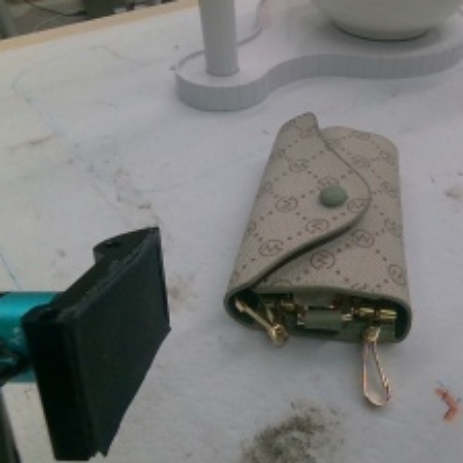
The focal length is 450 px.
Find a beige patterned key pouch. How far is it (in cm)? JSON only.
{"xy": [317, 286], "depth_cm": 14.9}
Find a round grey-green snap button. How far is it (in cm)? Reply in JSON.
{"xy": [331, 195], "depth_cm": 17.0}
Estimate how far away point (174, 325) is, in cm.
16.6
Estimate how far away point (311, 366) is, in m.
0.16
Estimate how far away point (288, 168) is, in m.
0.19
